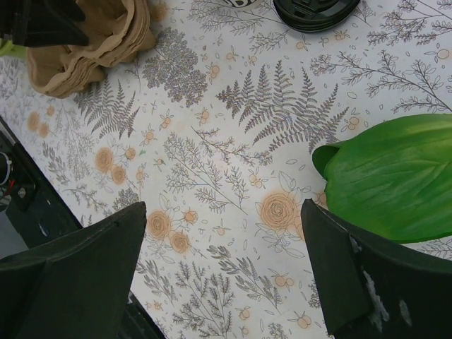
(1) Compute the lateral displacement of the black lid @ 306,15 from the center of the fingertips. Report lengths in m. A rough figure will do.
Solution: right 0.08
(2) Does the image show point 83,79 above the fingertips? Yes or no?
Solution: Yes
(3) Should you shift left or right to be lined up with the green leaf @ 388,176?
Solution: right
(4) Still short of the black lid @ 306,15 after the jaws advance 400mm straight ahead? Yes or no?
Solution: No
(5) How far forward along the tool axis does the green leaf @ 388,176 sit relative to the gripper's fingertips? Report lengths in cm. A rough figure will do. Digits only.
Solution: 5
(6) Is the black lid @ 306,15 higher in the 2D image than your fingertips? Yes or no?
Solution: Yes
